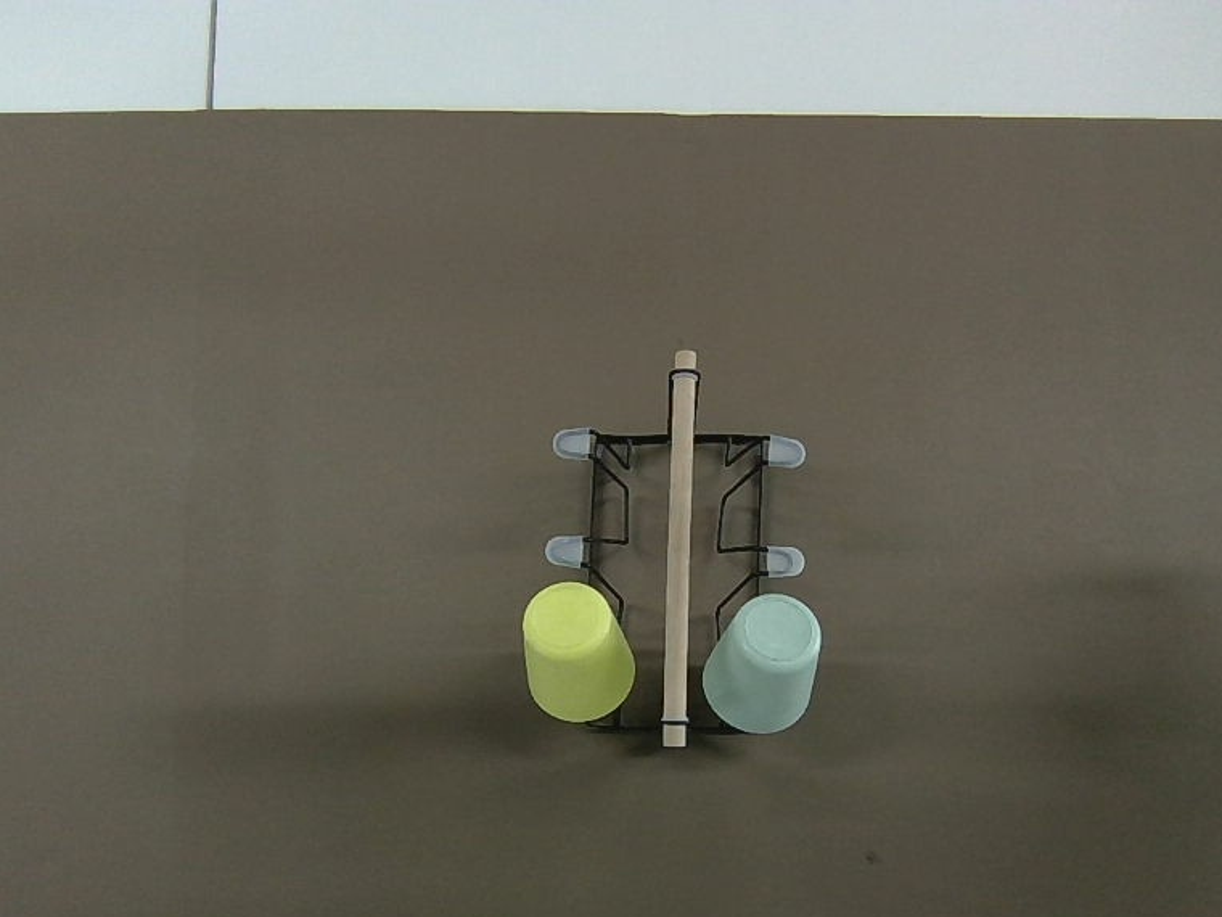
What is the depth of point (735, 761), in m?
0.84
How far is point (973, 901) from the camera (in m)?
0.83
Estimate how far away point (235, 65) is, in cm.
90.3
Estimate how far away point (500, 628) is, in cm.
85.2
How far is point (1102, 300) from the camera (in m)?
0.88
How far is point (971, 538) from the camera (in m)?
0.86
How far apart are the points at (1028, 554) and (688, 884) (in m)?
0.36
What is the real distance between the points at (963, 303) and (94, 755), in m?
0.76
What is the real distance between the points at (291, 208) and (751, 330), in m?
0.39
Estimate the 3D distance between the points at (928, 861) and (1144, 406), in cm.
39.8
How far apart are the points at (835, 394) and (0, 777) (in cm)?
70.9
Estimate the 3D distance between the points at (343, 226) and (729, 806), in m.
0.56
